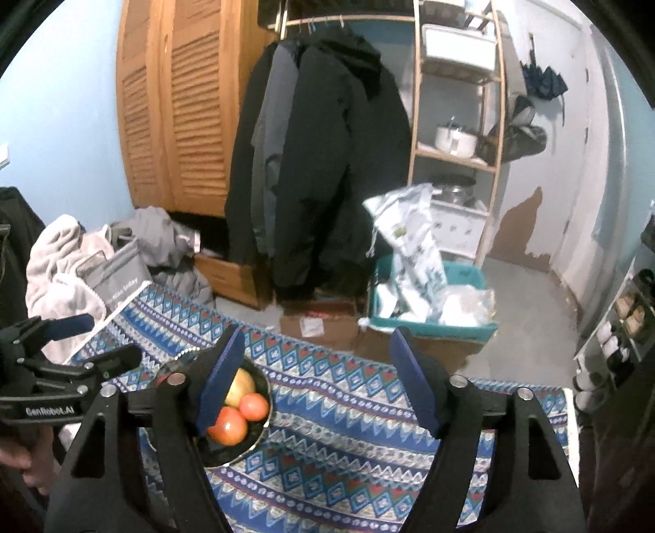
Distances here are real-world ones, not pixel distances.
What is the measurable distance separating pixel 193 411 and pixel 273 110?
2.173 feet

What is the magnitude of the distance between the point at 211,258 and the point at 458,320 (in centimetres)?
93.9

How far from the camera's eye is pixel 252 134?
607 millimetres

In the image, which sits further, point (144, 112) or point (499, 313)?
point (499, 313)

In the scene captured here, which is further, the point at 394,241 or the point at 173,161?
the point at 173,161

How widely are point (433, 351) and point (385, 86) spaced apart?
0.86 meters

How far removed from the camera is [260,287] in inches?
39.71

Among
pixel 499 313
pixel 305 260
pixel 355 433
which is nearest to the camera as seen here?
pixel 355 433

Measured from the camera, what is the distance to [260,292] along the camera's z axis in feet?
3.33

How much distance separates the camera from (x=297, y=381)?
41.8 cm

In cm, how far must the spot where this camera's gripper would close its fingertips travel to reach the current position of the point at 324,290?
87.0

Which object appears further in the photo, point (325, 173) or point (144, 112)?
point (144, 112)

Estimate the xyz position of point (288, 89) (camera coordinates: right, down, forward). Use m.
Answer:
(-0.071, -0.450, 0.534)

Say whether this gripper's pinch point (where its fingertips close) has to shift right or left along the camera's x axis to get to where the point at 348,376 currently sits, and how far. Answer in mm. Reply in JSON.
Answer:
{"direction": "right", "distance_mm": 56}

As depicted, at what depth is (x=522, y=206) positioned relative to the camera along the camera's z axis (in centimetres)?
120.4

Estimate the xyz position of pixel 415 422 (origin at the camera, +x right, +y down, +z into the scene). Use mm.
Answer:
(168, 268, 346)

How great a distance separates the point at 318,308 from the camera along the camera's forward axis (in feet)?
2.92

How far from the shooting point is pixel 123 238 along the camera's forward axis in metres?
0.63

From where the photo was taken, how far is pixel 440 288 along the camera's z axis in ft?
2.10

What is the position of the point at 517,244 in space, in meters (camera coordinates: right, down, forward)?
(1.389, -0.145, 1.338)

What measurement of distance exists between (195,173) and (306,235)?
0.50 meters

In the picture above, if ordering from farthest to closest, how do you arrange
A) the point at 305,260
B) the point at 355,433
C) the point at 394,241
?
1. the point at 305,260
2. the point at 394,241
3. the point at 355,433

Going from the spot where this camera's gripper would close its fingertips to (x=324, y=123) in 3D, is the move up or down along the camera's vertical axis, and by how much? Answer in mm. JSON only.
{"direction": "up", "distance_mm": 375}

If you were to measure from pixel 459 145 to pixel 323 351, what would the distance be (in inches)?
28.03

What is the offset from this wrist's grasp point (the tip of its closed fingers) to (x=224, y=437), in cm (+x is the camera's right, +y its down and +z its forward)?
(-13.6, 21.6, 16.0)

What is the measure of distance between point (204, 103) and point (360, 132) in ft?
1.67

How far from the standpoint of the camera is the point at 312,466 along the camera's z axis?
0.933 ft
